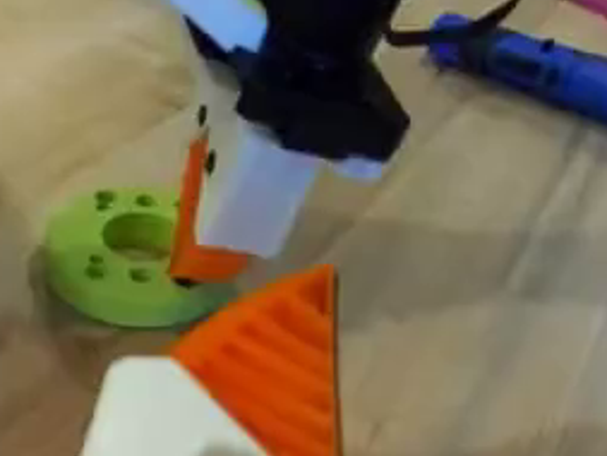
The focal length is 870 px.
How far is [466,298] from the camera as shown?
0.455m

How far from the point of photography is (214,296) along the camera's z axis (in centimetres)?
40.1

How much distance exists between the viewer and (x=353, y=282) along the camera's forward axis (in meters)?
0.448

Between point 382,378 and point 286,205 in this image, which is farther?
point 382,378

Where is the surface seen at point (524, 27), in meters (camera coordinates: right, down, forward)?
(0.203, -0.183, 0.802)

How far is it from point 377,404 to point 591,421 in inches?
4.03

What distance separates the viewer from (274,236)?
1.105ft

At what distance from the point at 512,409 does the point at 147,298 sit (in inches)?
6.76

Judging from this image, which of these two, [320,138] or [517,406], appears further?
[517,406]

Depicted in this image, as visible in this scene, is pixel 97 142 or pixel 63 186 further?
pixel 97 142

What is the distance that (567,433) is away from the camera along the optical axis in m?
0.387

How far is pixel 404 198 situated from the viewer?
20.58 inches

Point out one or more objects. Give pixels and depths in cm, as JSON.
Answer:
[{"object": "screwdriver", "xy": [560, 70], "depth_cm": 64.9}]

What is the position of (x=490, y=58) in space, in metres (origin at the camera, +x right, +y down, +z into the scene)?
(0.144, -0.129, 0.668)

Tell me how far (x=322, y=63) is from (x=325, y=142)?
0.090 feet

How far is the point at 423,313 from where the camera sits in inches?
17.21

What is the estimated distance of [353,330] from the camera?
0.417 m

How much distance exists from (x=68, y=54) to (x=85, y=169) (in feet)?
0.442
